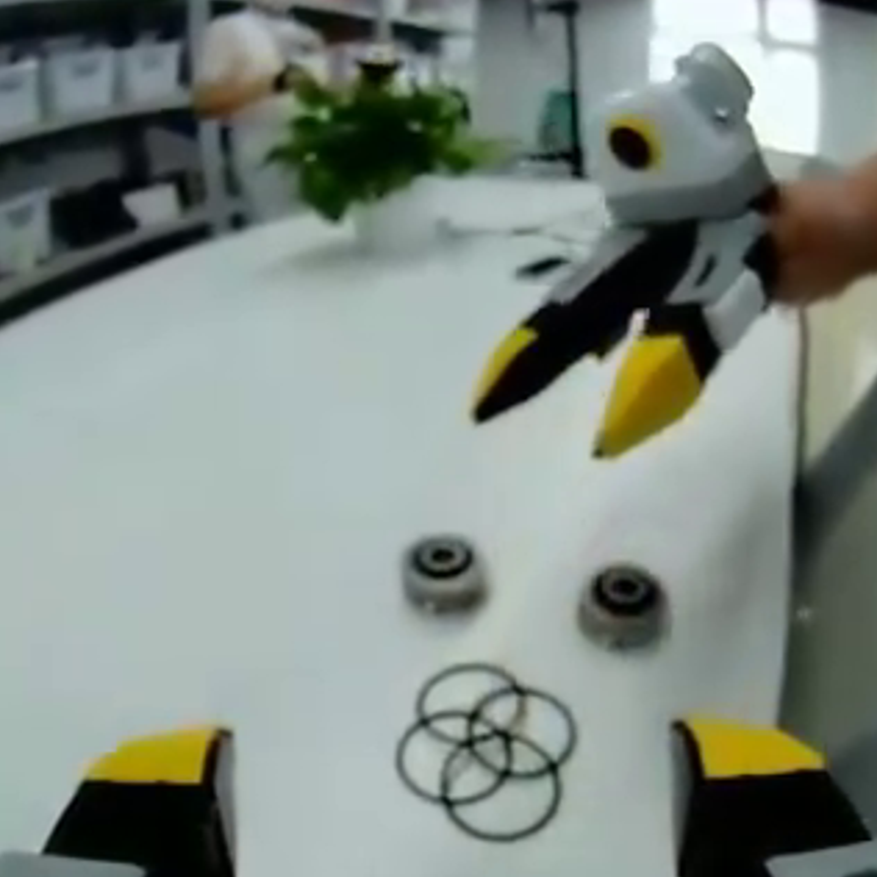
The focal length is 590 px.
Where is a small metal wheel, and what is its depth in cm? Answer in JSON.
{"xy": [442, 567], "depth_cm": 27.3}
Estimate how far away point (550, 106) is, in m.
1.889
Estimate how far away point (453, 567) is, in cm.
27.3
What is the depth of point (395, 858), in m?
0.170
